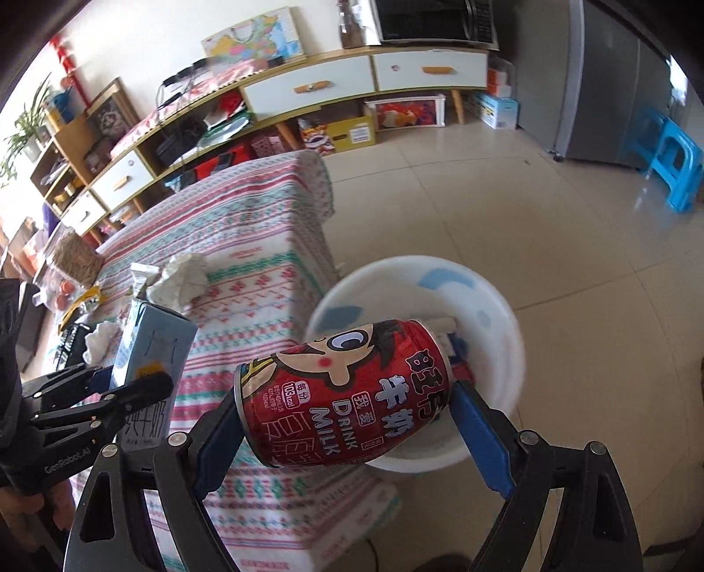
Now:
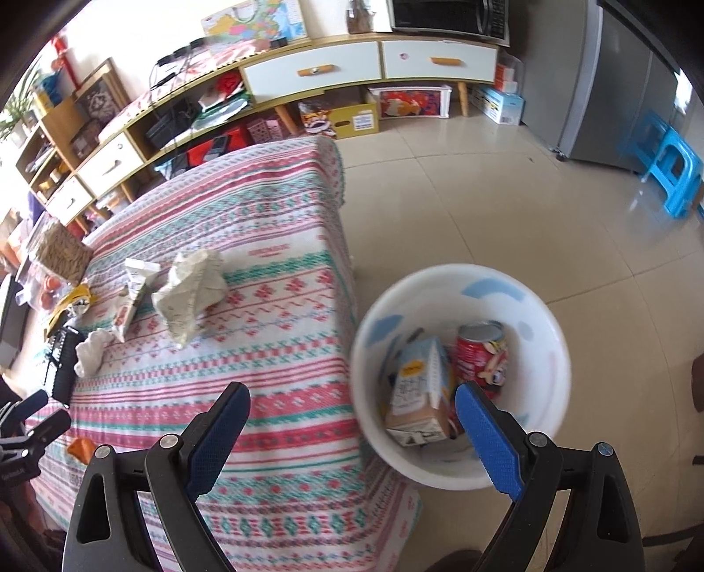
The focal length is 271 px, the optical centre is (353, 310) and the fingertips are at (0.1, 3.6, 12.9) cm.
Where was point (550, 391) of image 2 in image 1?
[507, 374]
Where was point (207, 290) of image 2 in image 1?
[190, 284]
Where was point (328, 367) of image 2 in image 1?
[281, 347]
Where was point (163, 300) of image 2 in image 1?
[155, 292]
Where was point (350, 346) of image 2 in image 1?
[303, 330]
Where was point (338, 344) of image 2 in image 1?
[292, 328]
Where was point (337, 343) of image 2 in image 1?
[290, 327]
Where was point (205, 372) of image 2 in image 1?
[186, 353]
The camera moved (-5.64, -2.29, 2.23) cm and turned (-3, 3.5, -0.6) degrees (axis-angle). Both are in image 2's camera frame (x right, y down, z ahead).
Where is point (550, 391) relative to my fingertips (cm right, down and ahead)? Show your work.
Same point in image 1: (507, 374)
Lens distortion: too large to triangulate
Depth ≈ 18.0 cm
Right of the camera ≈ 16.9 cm
Down from the camera ≈ 7.0 cm
From the fingertips = (right, down, depth) − fingertips = (16.9, 7.0, 18.0) − (0.1, 3.6, 12.9) = (16.8, 3.4, 5.1) cm
Between the fingers? no
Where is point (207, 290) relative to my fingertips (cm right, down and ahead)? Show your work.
Same point in image 1: (190, 284)
Lens distortion: too large to triangulate
Depth ≈ 20.3 cm
Right of the camera ≈ -12.3 cm
Down from the camera ≈ -1.7 cm
From the fingertips = (right, down, depth) − fingertips = (-12.3, -1.7, 20.3) − (0.1, 3.6, 12.9) = (-12.4, -5.3, 7.4) cm
Between the fingers? no
